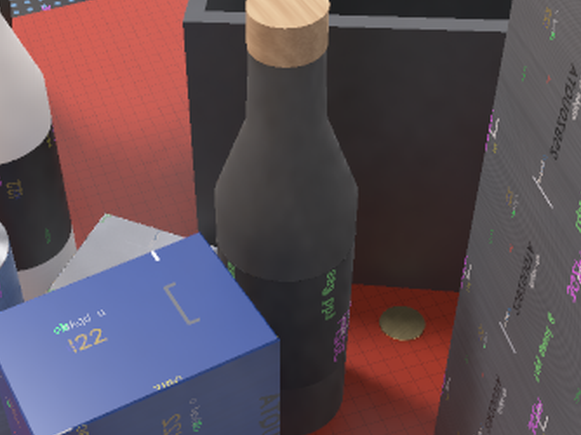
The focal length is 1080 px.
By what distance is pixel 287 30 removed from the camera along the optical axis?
1.256ft

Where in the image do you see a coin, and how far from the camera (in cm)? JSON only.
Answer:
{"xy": [402, 324], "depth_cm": 58.4}

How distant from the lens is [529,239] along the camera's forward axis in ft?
1.223

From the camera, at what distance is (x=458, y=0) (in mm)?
698

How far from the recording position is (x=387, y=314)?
58.9cm

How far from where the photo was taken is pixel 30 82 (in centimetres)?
49.8

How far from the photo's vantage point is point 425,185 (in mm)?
551

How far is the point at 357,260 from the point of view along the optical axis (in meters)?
0.593

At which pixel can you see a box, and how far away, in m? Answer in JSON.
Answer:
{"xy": [145, 428], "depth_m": 0.375}

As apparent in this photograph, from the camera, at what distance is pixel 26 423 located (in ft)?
1.165
